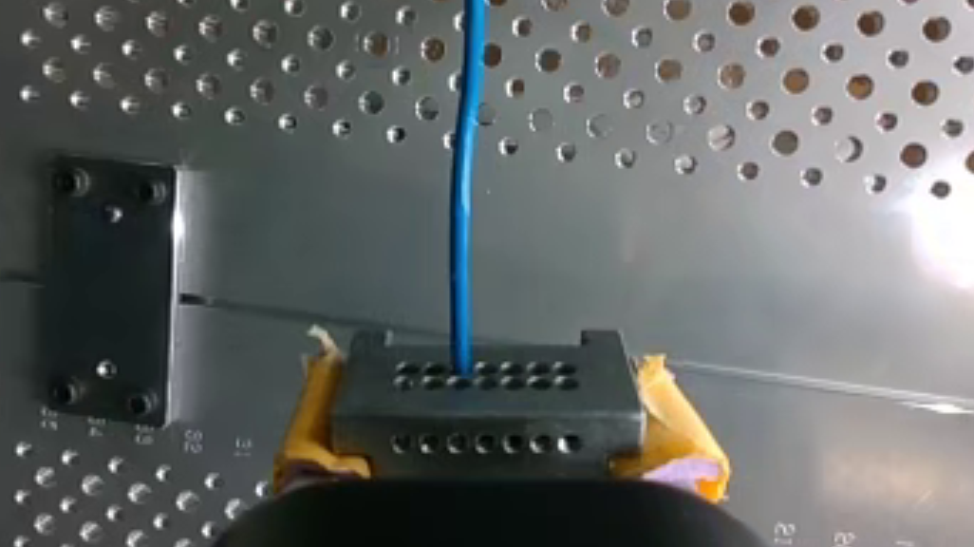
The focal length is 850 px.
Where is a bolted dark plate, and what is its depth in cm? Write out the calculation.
Location: (109, 286)
Opposite edges: (96, 417), (111, 161)
Apparent size = sqrt((111 - 96)^2 + (417 - 161)^2) = 256 px
True size ≈ 9.8 cm
Depth = focal length * true size / apparent size = 850 * 9.8 / 256 = 32.5 cm
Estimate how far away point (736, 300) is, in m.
0.292
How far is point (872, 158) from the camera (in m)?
0.279
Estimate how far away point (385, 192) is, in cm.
30.5
